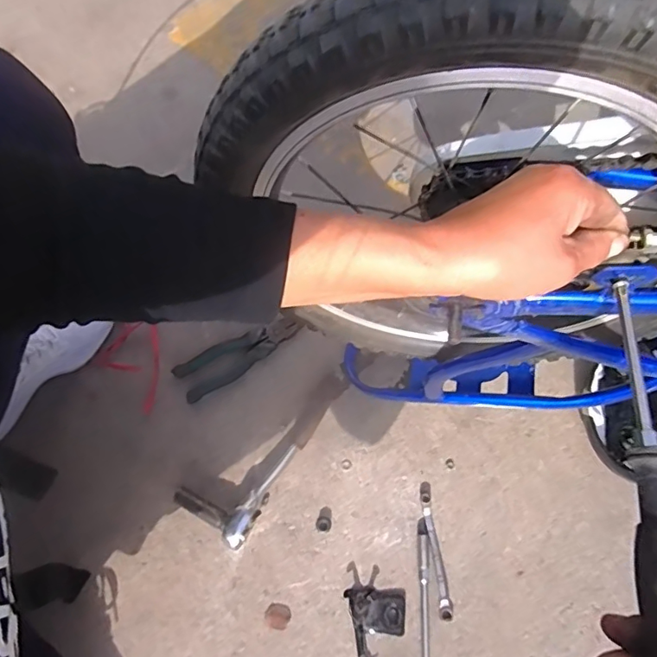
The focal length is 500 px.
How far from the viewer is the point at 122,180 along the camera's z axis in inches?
10.72

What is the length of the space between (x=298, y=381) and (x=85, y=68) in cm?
66.4

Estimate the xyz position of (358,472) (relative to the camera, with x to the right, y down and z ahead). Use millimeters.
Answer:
(38, 186, 639)

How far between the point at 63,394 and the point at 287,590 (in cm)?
37.7

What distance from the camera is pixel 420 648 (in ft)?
1.86

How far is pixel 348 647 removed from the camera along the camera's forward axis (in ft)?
1.87

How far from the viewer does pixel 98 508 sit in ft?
2.01

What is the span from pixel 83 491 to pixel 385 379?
410mm

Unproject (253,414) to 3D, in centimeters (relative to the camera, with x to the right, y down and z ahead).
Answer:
(-9.9, 11.4, 65.9)

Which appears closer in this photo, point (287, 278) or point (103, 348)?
point (287, 278)

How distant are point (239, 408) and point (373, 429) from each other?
7.05 inches

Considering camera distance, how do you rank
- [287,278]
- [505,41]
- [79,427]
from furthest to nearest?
1. [79,427]
2. [287,278]
3. [505,41]

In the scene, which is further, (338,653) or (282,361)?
(282,361)

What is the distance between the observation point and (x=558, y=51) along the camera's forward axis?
214mm

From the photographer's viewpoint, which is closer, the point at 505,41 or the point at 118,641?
the point at 505,41

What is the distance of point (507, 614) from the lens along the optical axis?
0.58 metres

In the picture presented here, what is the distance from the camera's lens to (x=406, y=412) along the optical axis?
0.66 metres

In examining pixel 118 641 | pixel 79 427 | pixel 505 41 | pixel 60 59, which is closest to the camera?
pixel 505 41

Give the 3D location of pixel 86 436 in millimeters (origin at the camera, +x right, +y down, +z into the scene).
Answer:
(-311, 138, 636)

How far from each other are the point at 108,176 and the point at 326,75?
0.421 ft

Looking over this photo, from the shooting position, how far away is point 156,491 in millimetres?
626

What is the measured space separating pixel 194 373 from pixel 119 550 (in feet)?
0.76

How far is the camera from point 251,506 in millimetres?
602
